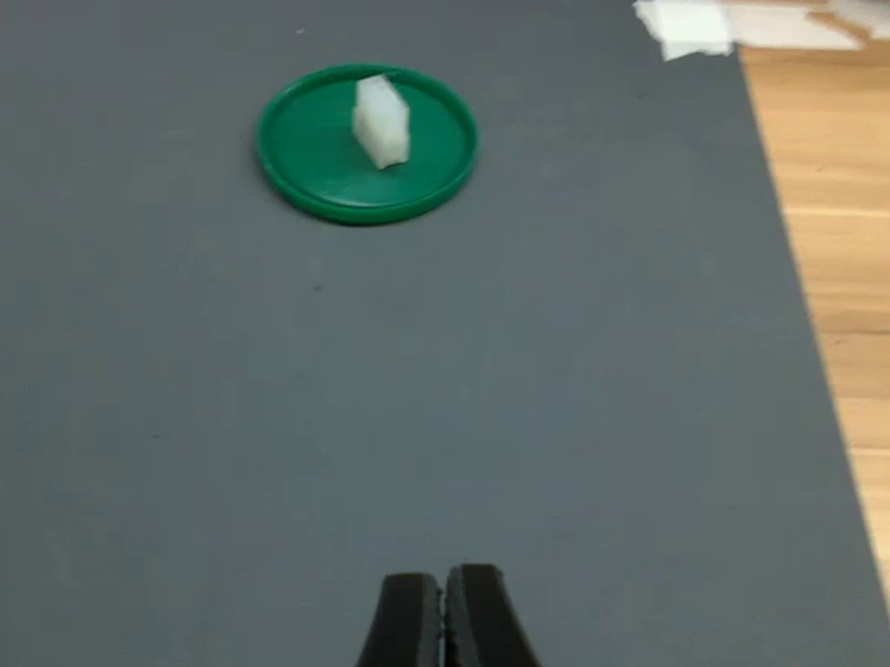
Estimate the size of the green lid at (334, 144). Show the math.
True span ≈ 8.5 cm
Edges: (258, 144), (476, 144)
Span in pixels = 476 − 258 = 218 px
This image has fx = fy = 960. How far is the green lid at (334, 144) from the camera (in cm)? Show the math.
Distance from the camera = focal length × true span ÷ span in pixels = 960 × 8.5 ÷ 218 = 37.4 cm
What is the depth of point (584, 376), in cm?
33.0
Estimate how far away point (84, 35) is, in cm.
42.8
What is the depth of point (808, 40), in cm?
43.9
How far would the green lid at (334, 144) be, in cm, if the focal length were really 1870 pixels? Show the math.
Distance from the camera = focal length × true span ÷ span in pixels = 1870 × 8.5 ÷ 218 = 72.9 cm
